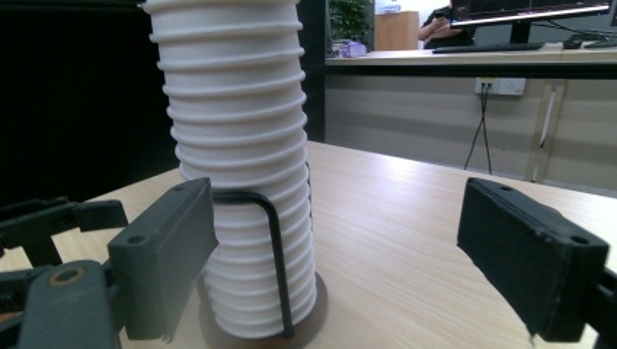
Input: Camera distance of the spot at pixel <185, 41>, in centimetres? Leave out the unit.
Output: 15.7
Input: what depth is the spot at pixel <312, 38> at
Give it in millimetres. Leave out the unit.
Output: 1355
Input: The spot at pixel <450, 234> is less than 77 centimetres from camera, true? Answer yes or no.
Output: yes
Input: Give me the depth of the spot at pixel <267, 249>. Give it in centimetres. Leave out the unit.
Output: 20.5
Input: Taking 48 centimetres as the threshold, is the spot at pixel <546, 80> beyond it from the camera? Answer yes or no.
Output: yes
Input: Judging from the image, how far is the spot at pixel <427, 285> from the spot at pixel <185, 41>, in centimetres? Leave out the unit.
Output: 26.6
